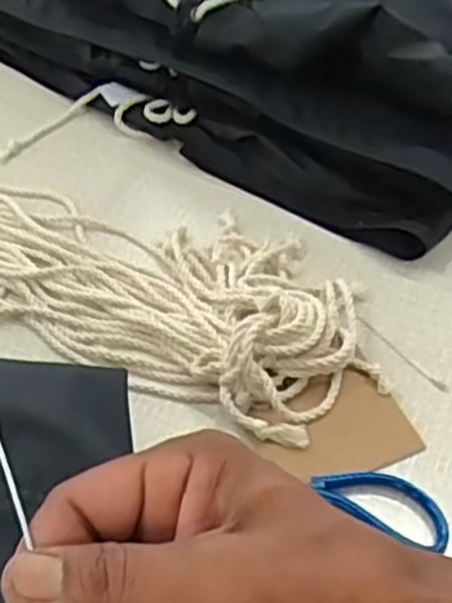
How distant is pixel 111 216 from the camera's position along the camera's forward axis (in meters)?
0.772

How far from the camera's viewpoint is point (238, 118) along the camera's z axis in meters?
0.797

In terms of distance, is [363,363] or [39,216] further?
[39,216]

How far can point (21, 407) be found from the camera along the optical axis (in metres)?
0.400

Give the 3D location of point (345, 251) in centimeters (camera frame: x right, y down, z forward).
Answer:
(10.9, -4.5, 75.7)

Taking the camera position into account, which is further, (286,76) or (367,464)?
(286,76)

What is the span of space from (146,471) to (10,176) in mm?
632

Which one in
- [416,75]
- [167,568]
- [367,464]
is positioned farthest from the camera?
[416,75]

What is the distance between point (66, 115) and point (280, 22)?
0.868 ft

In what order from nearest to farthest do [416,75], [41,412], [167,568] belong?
[167,568] → [41,412] → [416,75]

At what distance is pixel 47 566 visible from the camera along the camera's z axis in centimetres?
20.9

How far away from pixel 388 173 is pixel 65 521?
0.573 metres

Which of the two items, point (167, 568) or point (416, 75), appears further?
point (416, 75)

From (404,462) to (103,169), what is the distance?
16.51 inches

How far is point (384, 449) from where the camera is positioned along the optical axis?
61.0 centimetres

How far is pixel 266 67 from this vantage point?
0.765m

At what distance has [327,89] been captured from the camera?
0.757 meters

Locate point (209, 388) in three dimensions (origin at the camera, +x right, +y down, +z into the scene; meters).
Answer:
(-0.014, 0.070, 0.633)

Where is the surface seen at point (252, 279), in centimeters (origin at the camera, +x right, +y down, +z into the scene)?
(2.2, -1.7, 69.4)

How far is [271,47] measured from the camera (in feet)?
2.470

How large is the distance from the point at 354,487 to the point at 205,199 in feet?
1.122

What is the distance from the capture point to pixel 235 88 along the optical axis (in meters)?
0.785
